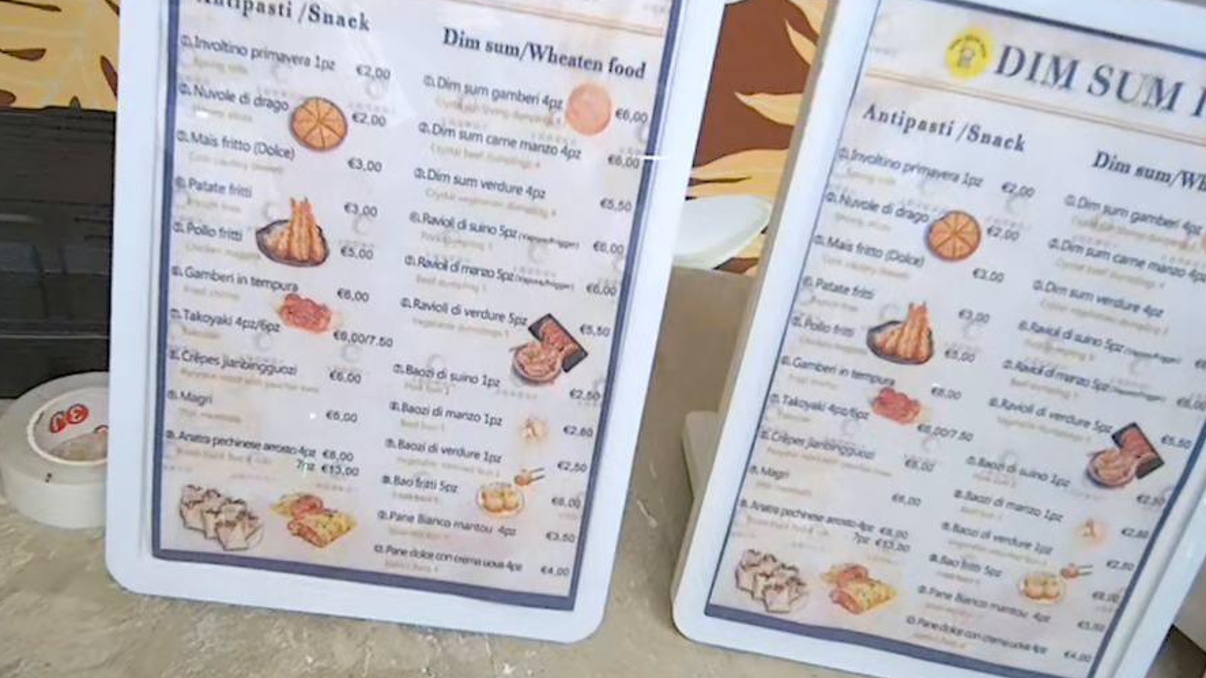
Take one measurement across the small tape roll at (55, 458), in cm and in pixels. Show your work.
True size ≈ 5.6 cm
Opposite edges: (51, 380), (51, 527)
Apparent size = 527 − 380 = 147 px
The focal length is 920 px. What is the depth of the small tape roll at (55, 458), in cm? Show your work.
Depth = focal length × true size ÷ apparent size = 920 × 5.6 ÷ 147 = 35.0 cm
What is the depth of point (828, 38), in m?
0.260
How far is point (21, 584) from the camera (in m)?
0.302
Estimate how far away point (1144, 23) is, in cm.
25.3
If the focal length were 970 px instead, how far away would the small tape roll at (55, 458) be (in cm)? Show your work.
Depth = focal length × true size ÷ apparent size = 970 × 5.6 ÷ 147 = 37.0 cm
